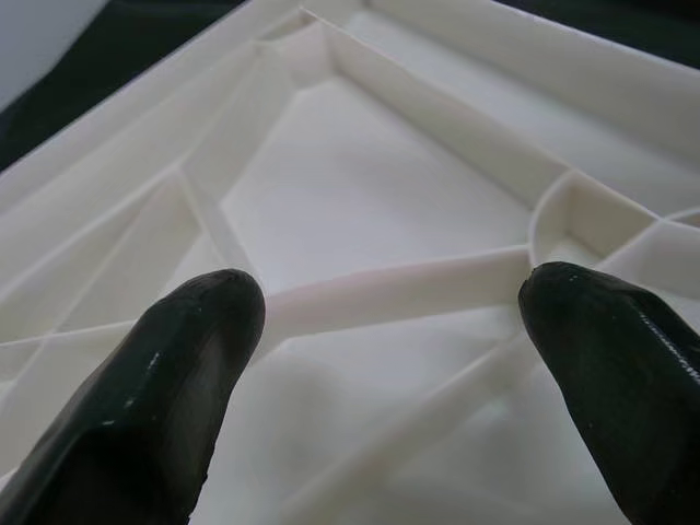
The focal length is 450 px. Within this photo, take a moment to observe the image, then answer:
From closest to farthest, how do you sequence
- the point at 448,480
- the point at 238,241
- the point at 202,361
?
the point at 202,361 → the point at 448,480 → the point at 238,241

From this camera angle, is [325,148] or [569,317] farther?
[325,148]

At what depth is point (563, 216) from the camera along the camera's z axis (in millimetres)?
131

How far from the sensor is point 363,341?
0.436ft

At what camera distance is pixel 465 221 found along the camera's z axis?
145 mm

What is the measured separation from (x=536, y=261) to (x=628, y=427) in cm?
6.2

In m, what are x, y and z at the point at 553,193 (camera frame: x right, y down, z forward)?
(0.058, -0.020, 0.129)

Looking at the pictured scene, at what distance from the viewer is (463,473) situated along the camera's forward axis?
0.106 metres

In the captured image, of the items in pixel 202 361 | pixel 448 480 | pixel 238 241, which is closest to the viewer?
pixel 202 361

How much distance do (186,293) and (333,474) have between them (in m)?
0.064

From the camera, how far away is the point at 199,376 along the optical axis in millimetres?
66

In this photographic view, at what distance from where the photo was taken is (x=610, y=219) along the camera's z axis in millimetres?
119

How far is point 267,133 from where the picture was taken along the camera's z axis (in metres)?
0.202

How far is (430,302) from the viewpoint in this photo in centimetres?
13.1

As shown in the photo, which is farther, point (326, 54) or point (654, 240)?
point (326, 54)

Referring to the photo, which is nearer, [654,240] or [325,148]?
[654,240]

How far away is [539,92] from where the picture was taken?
16.5 cm

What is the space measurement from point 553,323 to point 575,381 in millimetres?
12

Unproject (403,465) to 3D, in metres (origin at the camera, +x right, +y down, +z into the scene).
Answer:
(0.012, 0.051, 0.112)

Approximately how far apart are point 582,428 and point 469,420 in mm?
36

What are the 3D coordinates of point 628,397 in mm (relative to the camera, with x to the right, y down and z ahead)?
(42, 21, 67)

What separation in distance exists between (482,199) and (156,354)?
11.7 centimetres

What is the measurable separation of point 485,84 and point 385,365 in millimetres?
121
